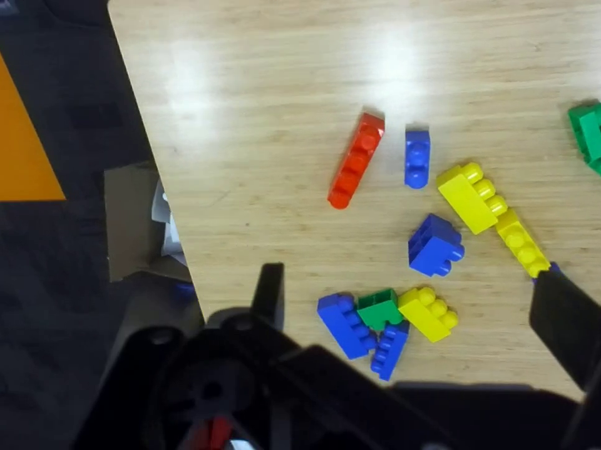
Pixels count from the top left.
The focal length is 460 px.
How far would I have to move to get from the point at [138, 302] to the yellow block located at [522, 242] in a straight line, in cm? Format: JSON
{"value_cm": 129.8}
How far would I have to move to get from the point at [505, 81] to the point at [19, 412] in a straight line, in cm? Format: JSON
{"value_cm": 345.5}
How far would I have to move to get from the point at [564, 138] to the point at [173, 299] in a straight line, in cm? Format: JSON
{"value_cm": 130.5}
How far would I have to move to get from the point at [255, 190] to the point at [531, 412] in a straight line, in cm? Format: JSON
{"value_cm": 64.8}
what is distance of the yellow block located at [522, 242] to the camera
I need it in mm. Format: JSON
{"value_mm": 613}
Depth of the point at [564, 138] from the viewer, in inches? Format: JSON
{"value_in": 22.9}
